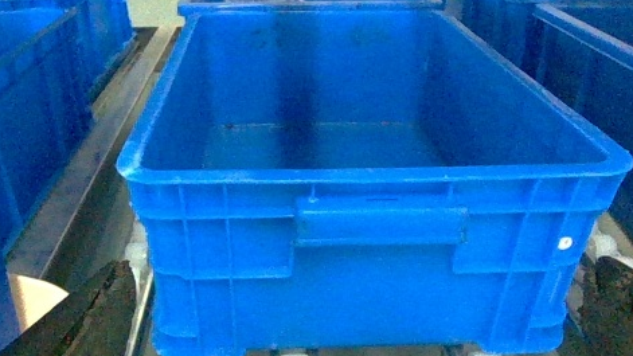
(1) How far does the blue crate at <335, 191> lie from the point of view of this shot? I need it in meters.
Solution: 0.324 m
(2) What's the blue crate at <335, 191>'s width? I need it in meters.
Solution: 0.301 m
